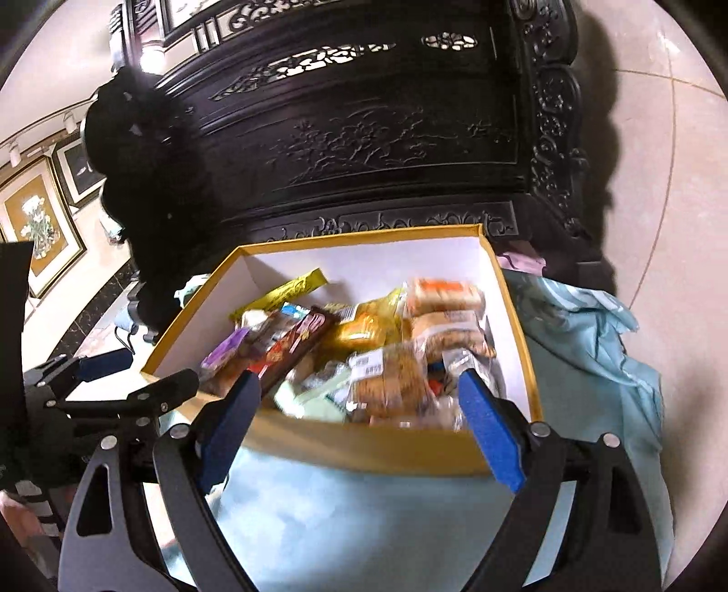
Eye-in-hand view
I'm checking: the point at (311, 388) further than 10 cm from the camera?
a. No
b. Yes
b
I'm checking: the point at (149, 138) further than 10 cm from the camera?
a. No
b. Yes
b
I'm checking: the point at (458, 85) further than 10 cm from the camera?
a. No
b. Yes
b
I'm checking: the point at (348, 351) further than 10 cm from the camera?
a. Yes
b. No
a
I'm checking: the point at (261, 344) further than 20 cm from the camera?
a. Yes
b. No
a
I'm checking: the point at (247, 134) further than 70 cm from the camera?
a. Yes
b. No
b
